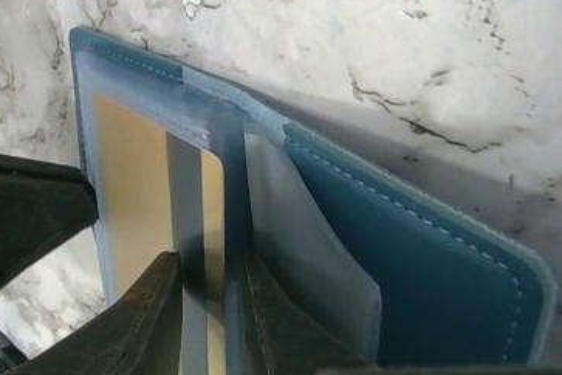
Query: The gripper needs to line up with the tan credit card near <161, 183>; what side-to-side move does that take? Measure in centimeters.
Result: I'd say 1.2 centimetres to the left.
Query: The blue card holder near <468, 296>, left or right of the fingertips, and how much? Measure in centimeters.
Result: My estimate is 4.6 centimetres to the right.
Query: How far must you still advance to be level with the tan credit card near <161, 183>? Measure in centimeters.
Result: 1.7 centimetres ahead.
